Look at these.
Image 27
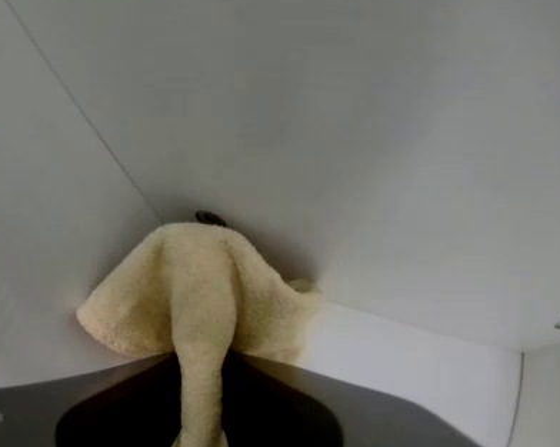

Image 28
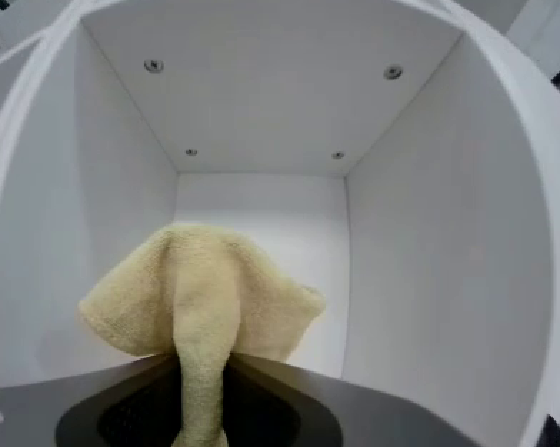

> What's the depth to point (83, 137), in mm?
98
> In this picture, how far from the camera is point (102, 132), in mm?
118
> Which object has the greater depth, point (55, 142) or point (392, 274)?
point (392, 274)
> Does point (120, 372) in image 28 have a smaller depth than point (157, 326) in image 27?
Yes.
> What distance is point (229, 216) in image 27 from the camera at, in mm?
101
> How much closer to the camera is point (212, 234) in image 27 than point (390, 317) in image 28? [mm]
115
